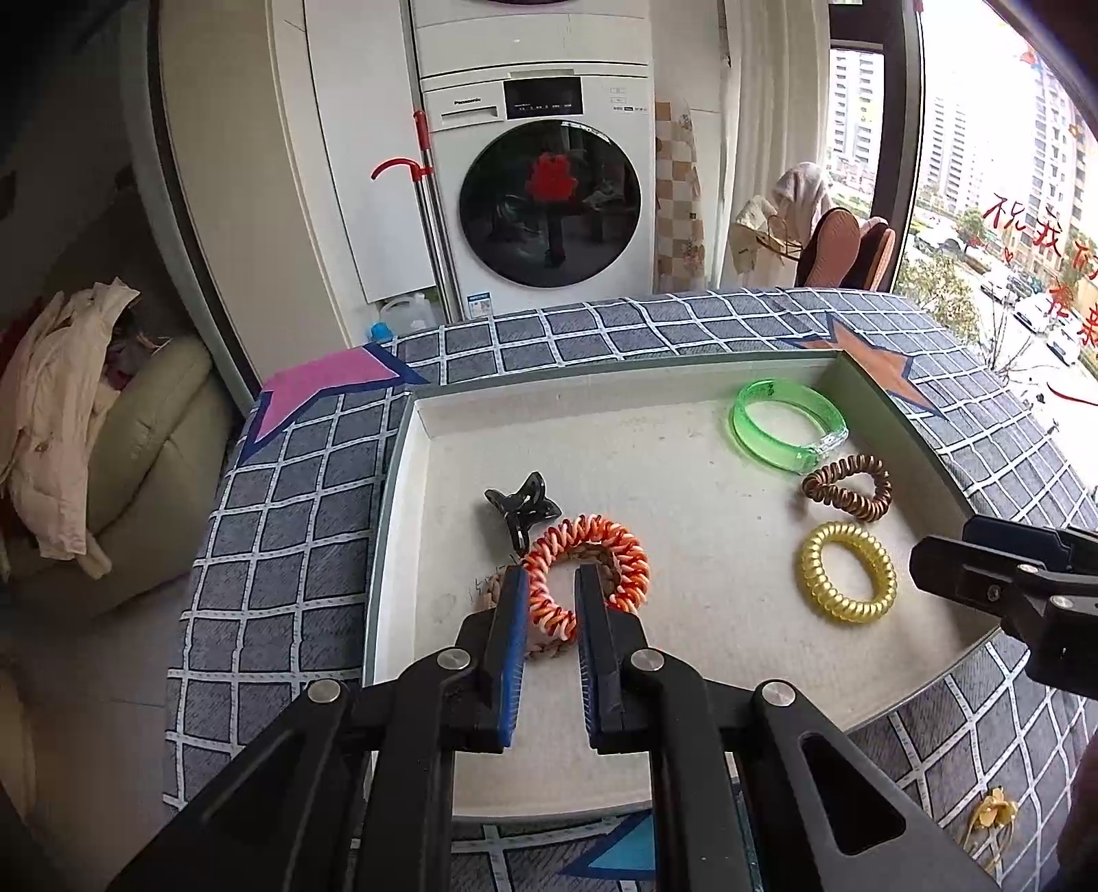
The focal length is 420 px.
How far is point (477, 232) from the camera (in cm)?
98.2
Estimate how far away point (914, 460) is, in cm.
18.2
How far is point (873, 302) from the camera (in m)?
0.366
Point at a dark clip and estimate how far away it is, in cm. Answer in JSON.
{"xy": [523, 509], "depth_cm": 18.8}
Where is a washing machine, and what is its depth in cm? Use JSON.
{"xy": [543, 159], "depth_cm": 86.6}
